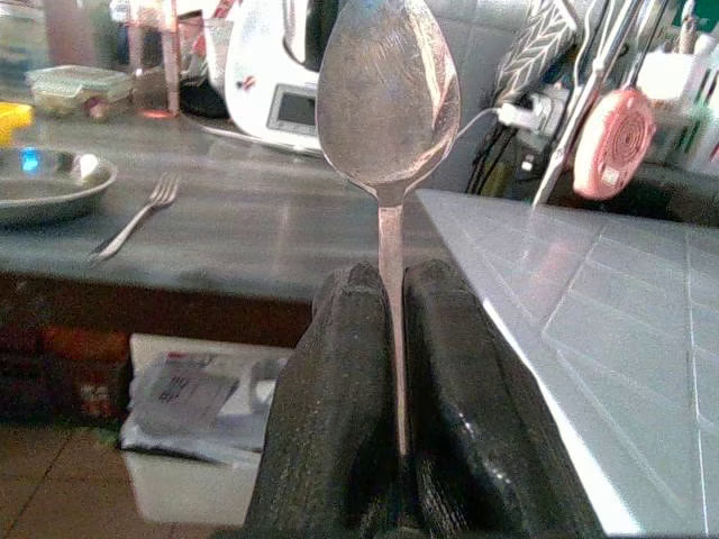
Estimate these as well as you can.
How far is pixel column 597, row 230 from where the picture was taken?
63.0 centimeters.
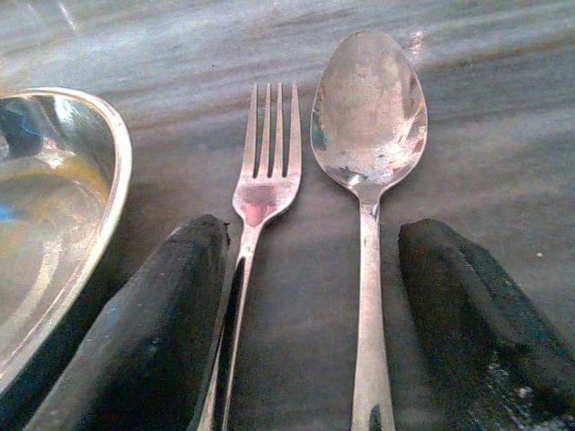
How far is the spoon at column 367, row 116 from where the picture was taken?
12.7 centimeters.
